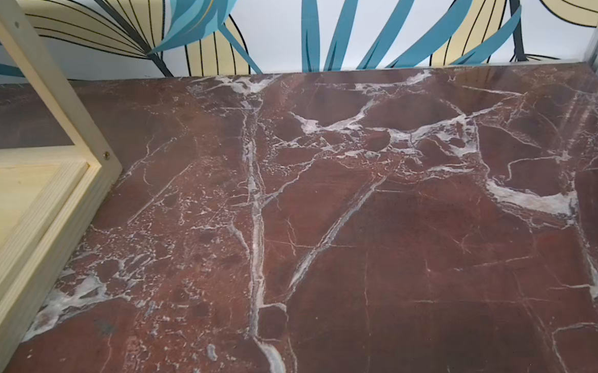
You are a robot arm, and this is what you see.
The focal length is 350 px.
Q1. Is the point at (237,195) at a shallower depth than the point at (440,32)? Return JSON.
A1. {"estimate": true}

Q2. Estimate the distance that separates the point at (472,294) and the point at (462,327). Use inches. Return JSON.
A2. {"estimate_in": 0.9}

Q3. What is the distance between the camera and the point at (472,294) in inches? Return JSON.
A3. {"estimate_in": 7.7}

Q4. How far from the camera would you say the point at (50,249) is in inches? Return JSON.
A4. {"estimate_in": 9.8}

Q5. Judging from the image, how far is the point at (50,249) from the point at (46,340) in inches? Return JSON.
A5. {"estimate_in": 2.1}

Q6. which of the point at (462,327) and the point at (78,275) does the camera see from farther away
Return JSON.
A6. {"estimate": "point at (78,275)"}

